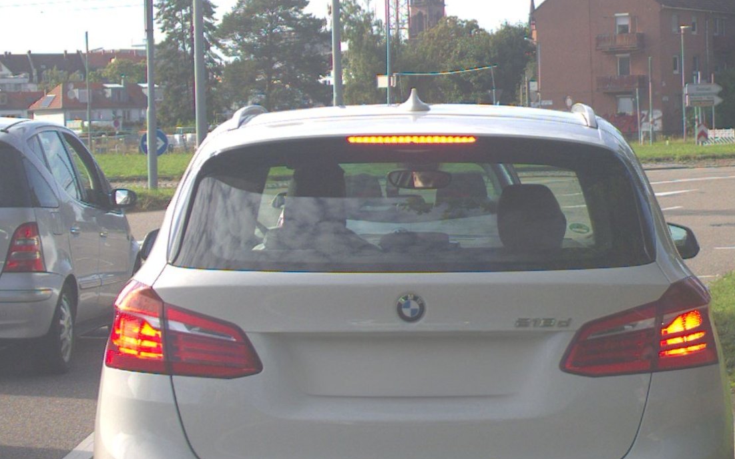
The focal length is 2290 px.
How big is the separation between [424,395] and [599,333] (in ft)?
1.56

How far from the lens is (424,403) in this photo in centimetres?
588

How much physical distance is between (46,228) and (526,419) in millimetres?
8030

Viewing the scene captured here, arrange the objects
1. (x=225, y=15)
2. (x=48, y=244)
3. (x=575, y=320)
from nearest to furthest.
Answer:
(x=575, y=320)
(x=48, y=244)
(x=225, y=15)

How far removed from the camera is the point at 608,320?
19.2 feet

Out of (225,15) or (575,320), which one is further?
(225,15)

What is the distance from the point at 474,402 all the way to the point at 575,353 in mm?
288

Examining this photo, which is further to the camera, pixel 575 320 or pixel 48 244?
pixel 48 244

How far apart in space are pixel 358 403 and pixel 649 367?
0.75 meters

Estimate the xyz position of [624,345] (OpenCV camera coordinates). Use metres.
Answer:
(0.66, 0.30, 5.87)

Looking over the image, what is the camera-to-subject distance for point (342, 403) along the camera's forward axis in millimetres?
5875

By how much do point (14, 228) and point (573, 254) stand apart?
26.0ft

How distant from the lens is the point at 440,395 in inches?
232

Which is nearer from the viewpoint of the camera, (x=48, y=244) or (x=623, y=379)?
(x=623, y=379)

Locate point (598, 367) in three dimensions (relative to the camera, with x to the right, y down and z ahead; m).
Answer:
(0.59, 0.35, 5.88)

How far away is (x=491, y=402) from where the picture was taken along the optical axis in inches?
231

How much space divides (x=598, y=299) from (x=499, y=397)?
1.20 ft

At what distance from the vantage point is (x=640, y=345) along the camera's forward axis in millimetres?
5872

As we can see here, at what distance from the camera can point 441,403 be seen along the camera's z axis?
5880 millimetres

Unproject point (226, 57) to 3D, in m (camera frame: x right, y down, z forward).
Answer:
(-4.37, -5.29, 71.02)

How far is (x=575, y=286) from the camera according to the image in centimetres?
582

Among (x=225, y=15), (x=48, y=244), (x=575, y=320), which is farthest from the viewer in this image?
(x=225, y=15)

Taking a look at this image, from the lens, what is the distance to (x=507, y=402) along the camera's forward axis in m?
5.87
